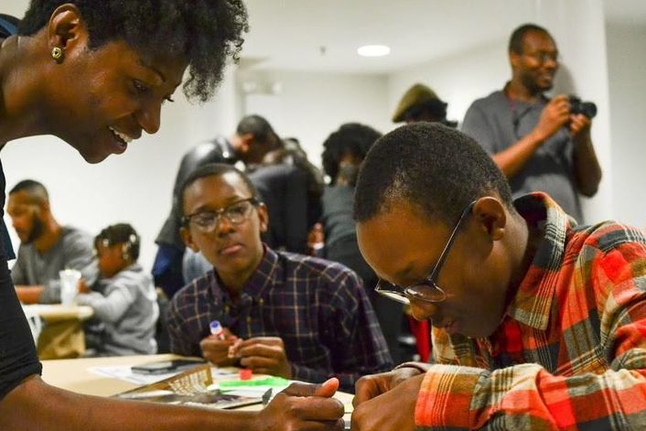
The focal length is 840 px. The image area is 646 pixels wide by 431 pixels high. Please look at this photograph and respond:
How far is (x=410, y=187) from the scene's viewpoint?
1.16 meters

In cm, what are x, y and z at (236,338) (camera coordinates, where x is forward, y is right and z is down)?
(203, -21, 30)

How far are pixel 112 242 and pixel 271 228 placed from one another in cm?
124

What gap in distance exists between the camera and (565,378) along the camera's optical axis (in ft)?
3.04

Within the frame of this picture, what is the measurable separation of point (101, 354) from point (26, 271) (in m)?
0.88

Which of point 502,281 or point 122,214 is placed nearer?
point 502,281

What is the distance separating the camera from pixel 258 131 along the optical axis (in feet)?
14.5

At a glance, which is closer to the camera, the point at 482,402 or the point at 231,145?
the point at 482,402

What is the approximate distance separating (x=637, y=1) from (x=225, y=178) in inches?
74.2

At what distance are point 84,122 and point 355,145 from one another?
2492 millimetres

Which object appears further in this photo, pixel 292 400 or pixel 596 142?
pixel 596 142

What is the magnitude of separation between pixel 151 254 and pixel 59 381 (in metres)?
5.74

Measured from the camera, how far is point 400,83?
7823mm

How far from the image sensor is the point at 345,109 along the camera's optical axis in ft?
26.4

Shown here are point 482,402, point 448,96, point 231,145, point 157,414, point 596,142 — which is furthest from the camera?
point 448,96

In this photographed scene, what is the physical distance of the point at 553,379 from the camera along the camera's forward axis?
36.3 inches

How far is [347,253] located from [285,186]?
0.55 meters

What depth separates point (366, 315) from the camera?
2.17 metres

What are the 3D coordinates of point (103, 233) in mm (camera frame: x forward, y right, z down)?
(4325, -1137, 95)

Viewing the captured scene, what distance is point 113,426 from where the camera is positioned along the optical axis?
1101mm

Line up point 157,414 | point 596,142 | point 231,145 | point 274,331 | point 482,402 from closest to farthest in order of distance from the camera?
point 482,402, point 157,414, point 274,331, point 596,142, point 231,145

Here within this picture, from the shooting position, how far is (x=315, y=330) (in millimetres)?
2184

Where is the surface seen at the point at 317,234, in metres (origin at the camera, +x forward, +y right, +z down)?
(4.48, -0.03, 0.10)
